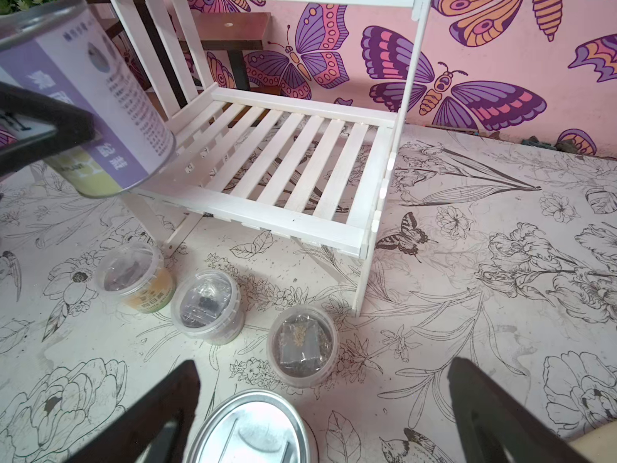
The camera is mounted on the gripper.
(1) How far is the watermelon-labelled can located at (47, 50) from where the fingertips are? A rough figure will do.
Solution: approx 0.19 m
